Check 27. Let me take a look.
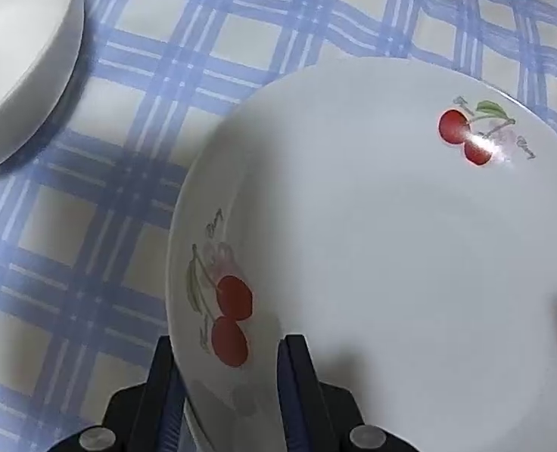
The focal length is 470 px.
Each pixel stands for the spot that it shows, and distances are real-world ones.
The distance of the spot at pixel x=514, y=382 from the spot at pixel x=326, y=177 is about 4.3 inches.
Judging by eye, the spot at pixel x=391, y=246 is 7.0 inches from the camera.
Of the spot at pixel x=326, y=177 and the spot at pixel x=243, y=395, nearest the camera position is the spot at pixel x=243, y=395.
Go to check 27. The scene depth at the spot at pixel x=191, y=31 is 8.5 inches.
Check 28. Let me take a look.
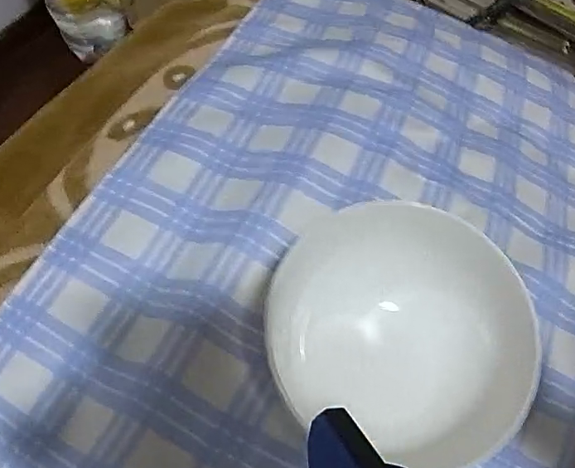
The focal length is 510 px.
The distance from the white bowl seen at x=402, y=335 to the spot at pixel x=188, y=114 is 8.9 inches.
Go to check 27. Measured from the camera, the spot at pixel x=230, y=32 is 8.6 inches away.
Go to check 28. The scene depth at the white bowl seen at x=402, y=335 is 11.3 inches.
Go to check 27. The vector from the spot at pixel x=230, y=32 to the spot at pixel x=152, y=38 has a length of 1.5 inches.
